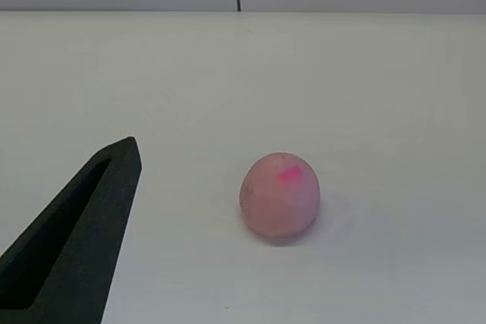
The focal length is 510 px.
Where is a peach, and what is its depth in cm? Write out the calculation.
Location: (280, 195)
Edges: (239, 198), (320, 198)
Size in pixels = 320 - 239 = 81 px
True size ~ 5.5 cm
Distance = focal length * true size / size in pixels = 510 * 5.5 / 81 = 34.6 cm
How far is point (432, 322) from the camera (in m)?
0.308
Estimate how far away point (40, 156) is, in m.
0.441
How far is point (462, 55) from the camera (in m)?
0.586
